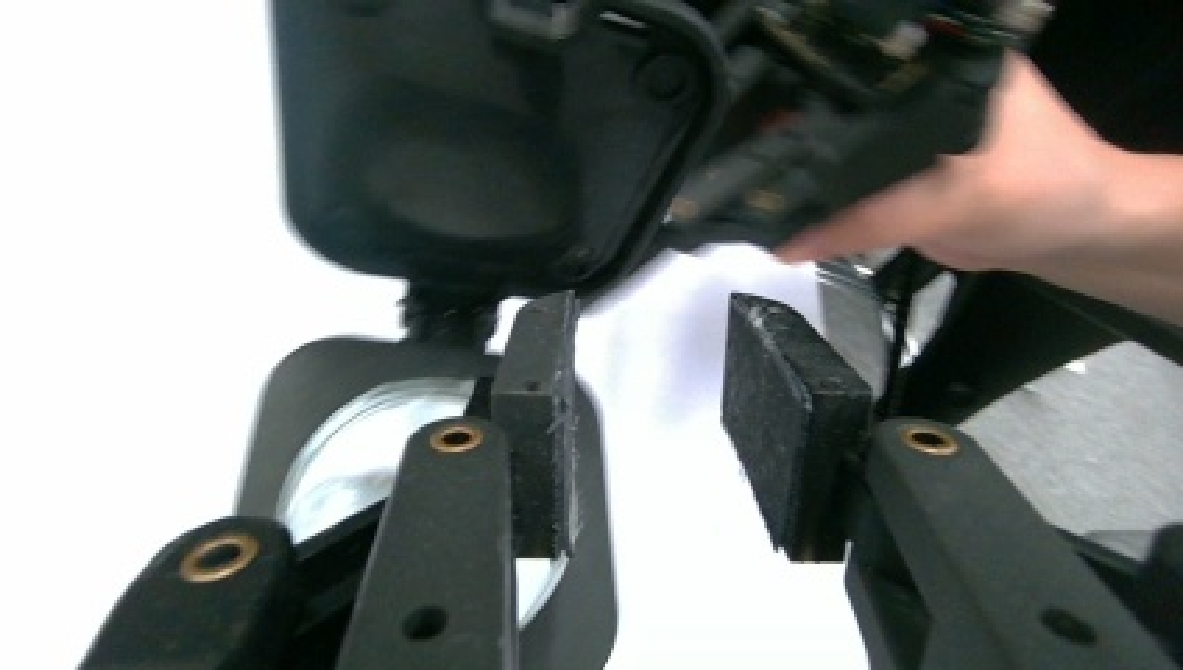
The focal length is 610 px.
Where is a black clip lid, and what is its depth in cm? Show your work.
Pixel: (489, 149)
Edge pixels: (283, 149), (698, 149)
Size in pixels = 698 - 283 = 415 px
Actual size: about 7.3 cm
Depth = focal length * actual size / size in pixels = 610 * 7.3 / 415 = 10.7 cm
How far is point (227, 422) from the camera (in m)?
0.191
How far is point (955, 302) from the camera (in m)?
0.365
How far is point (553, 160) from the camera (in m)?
0.110
